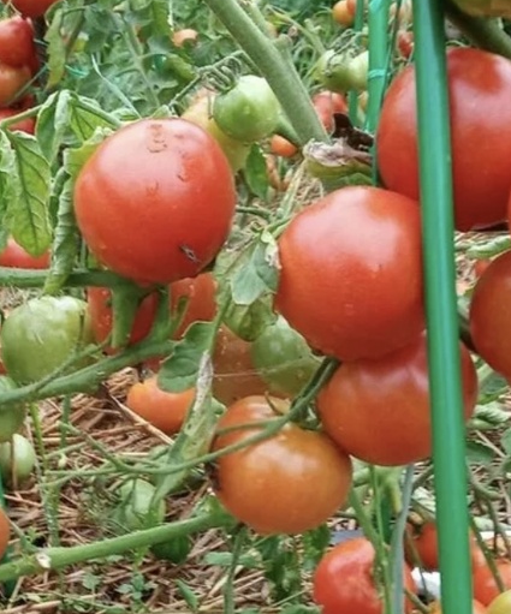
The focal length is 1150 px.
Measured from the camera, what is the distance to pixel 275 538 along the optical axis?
0.98m

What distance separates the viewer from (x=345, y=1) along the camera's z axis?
2214 millimetres

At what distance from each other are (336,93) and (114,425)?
0.63 m

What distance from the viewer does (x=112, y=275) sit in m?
0.75

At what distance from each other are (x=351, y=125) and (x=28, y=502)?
3.50ft

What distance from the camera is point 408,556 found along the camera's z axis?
1.13 metres

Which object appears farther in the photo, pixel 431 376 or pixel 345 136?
pixel 345 136

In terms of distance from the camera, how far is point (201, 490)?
4.97 ft

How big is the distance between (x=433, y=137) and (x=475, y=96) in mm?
46

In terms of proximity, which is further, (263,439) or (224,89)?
(224,89)

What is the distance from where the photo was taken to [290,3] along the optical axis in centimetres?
469

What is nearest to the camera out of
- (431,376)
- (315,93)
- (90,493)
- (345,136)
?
(431,376)

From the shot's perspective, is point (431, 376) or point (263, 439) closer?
point (431, 376)

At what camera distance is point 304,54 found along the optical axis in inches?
118

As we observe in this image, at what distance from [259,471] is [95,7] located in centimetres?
80

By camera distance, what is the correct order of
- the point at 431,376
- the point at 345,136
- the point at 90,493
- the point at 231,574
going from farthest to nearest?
the point at 90,493 > the point at 231,574 > the point at 345,136 > the point at 431,376

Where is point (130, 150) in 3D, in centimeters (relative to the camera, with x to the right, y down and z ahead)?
(-7, -9, 69)

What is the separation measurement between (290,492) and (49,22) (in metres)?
0.75

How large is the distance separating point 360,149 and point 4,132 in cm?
23

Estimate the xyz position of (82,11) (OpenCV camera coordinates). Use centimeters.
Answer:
(-19, -31, 125)

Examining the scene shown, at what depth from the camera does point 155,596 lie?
1.40m

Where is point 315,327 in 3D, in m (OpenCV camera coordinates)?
(0.03, 0.01, 0.63)

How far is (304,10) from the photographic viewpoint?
171 inches
